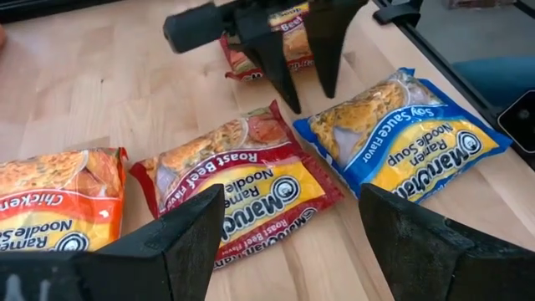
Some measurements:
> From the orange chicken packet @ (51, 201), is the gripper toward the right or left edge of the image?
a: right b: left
a
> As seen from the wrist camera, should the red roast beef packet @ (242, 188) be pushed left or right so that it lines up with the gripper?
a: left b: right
b
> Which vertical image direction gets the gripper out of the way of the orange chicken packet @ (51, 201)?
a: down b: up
b
